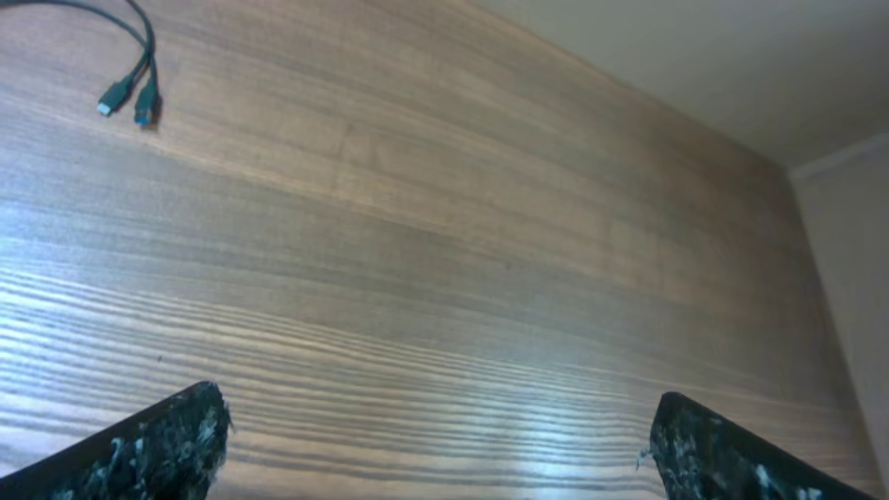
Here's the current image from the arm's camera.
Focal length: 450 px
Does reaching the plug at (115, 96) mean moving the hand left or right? left
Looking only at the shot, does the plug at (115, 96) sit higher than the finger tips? yes
